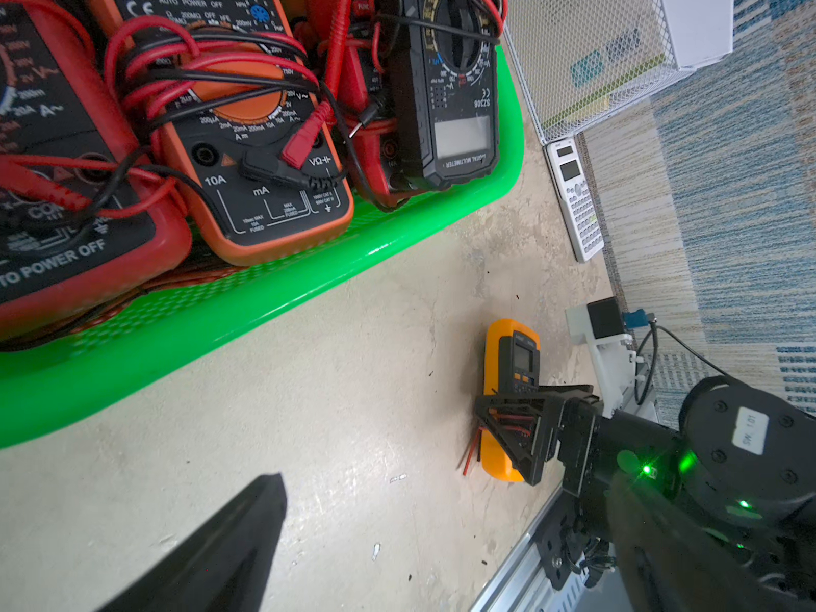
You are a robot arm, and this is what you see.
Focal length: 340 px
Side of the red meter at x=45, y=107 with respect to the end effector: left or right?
left
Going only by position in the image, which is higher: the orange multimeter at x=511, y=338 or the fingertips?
The orange multimeter at x=511, y=338.
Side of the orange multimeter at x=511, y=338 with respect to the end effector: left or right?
right
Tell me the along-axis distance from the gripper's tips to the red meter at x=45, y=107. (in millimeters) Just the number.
75
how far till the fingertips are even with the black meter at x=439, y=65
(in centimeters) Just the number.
14.4
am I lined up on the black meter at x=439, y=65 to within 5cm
Nope.
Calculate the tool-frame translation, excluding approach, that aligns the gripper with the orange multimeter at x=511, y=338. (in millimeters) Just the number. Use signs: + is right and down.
(60, 96)
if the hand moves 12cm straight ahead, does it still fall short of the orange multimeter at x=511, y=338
Yep.
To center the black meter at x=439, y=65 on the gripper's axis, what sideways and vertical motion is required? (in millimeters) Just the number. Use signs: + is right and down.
(-5, -108)
